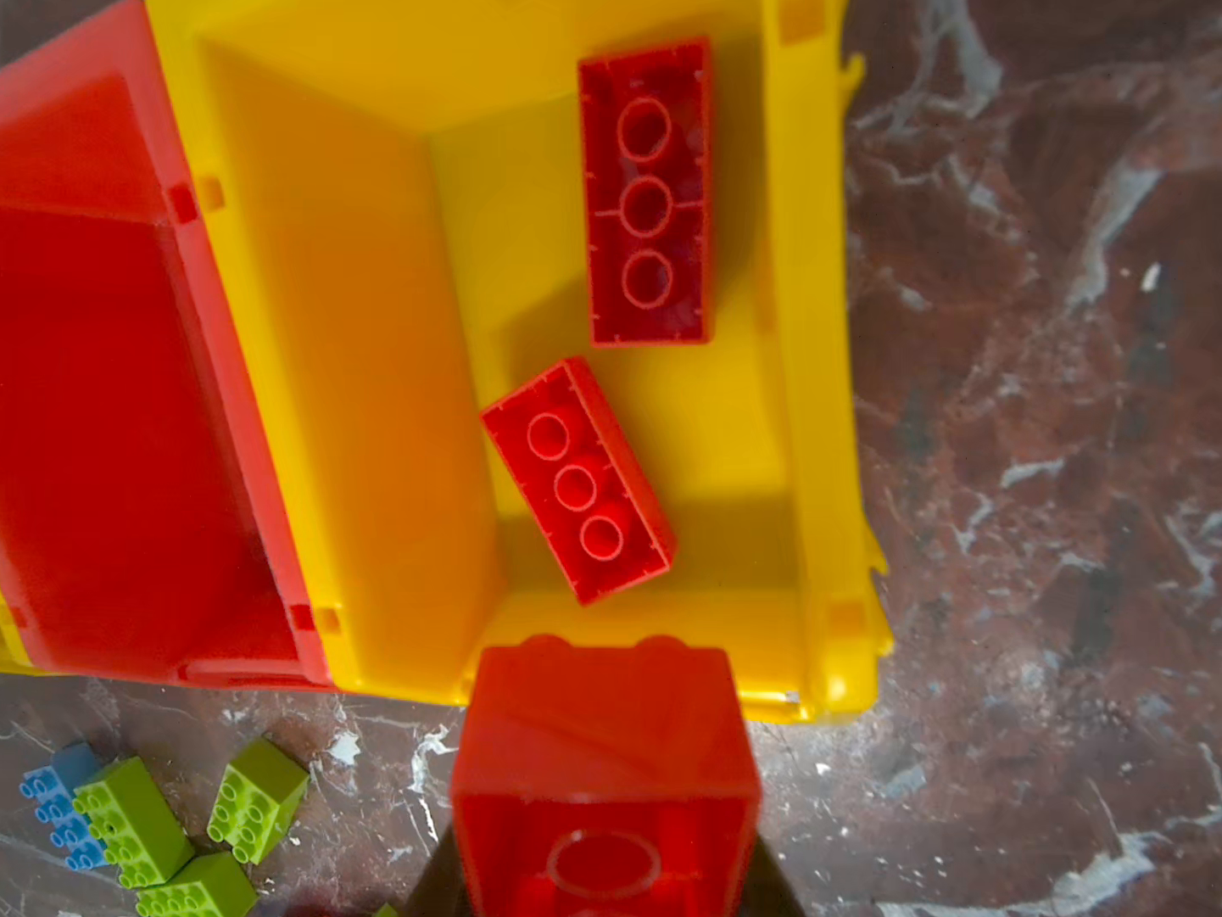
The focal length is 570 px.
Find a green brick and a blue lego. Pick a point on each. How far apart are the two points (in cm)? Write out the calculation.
Green brick: at (119, 800), depth ≈ 31.1 cm
Blue lego: at (47, 785), depth ≈ 31.9 cm
Gap in the image plane ≈ 4.8 cm
Depth gap = 31.9 - 31.1 = 0.8 cm
Distance = √(gap in the image plane² + depth gap²) = √(4.8² + 0.8²) = 4.9 cm
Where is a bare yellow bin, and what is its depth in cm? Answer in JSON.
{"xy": [374, 92], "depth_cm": 13.8}
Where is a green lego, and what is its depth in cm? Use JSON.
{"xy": [199, 906], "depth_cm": 31.0}
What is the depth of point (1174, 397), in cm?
14.1
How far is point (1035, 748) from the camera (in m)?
0.17
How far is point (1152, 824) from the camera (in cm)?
17.0
